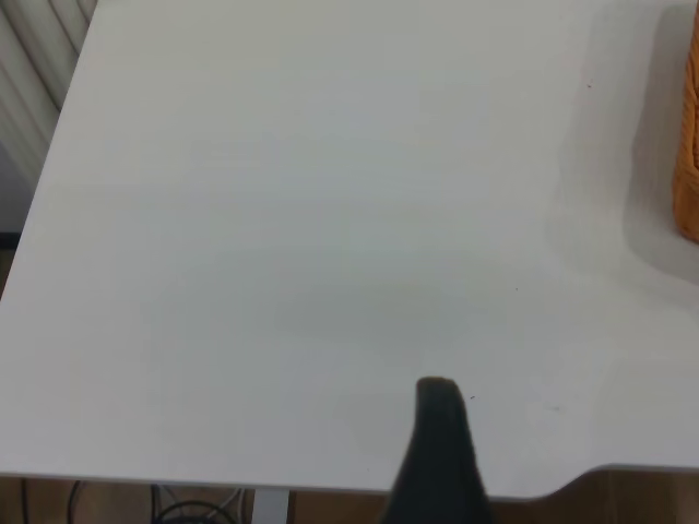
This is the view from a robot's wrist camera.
Q: How far off is point [607, 226] from point [297, 439]?
(a) 26 inches
(b) 12 inches
A: b
Q: In the actual world, point [421, 262] is how far from point [578, 140]?
(a) 7 inches
(b) 4 inches
A: a
Q: How far into the scene is point [269, 372], counting from the camera?
(a) 44 inches
(b) 20 inches
(c) 30 inches
A: b
Q: Tell me the distance between point [270, 100] and point [465, 141].
(a) 2 inches
(b) 7 inches
(c) 4 inches
A: b
Q: What margin of depth does point [578, 140] have over point [297, 439]?
(a) 3 inches
(b) 4 inches
(c) 2 inches
A: b
Q: Depth reading at point [465, 141]?
(a) 23 inches
(b) 11 inches
(c) 16 inches
A: a
Q: How far back from the lens is point [270, 100]?
(a) 24 inches
(b) 17 inches
A: a
